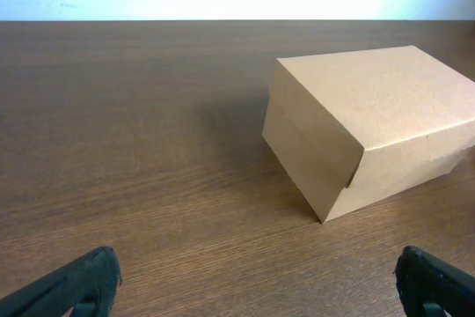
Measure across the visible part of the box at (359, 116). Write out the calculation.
Real size ~ 21.8 cm
Edges: (273, 152), (463, 75)
Apparent size = sqrt((463 - 273)**2 + (152 - 75)**2) = 205 px
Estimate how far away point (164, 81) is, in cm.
39.9
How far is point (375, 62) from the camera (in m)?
0.296
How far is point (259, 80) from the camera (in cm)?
43.7
